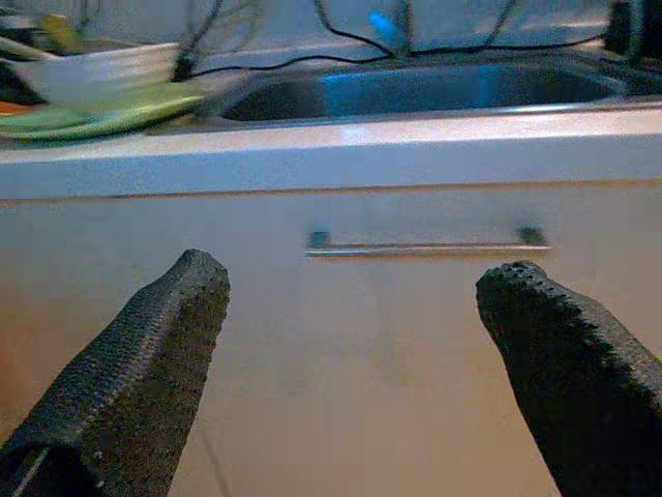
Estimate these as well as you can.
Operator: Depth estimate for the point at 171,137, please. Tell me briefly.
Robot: That's 40 centimetres.
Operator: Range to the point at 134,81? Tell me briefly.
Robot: It's about 43 centimetres away.
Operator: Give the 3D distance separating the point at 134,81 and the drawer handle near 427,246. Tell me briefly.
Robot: Somewhere around 34 centimetres.
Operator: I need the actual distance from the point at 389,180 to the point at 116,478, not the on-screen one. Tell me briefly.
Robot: Estimated: 29 centimetres.
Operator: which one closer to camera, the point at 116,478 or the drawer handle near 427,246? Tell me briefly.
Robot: The point at 116,478 is closer to the camera.
